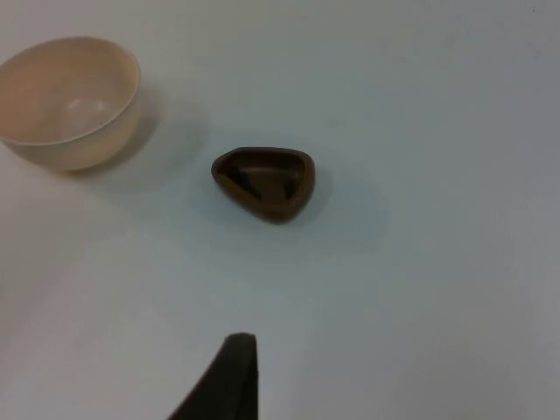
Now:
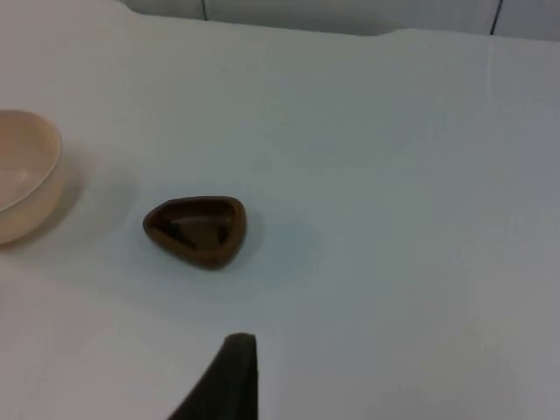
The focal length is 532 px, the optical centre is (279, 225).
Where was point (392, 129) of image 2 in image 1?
[482, 98]
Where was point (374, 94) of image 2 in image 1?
[466, 57]
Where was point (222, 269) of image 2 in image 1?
[285, 225]
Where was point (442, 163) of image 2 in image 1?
[532, 140]
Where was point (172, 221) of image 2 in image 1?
[241, 169]
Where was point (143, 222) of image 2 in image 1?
[212, 167]
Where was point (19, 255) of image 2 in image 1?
[91, 184]
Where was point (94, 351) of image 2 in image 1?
[154, 287]
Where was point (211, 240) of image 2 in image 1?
[277, 193]
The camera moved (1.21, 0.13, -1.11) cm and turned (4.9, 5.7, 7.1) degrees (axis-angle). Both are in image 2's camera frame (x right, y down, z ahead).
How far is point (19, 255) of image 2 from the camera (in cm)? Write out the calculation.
Match in image 1: (91, 184)
Lens distortion: small
Without the rotation = (91, 184) rotated by (-4.9, -5.7, -7.1) degrees = (28, 257)
Parallax in x = 28 − 19 = 9 px, too small to triangulate
Estimated depth ≈ 49.4 cm
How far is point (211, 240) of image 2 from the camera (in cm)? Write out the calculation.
Match in image 1: (277, 193)
Lens distortion: small
Without the rotation = (277, 193) rotated by (-4.9, -5.7, -7.1) degrees = (223, 242)
Parallax in x = 223 − 211 = 12 px
Pixels from centre = 223 − 279 = -56 px
Depth = (focal length × move right − pixels from centre × move ahead) / parallax = (532 × 1.21 − (-56) × (-1.11)) / 12 = (643.72 − 62.16) / 12 = 581.56 / 12 = 48.5 cm
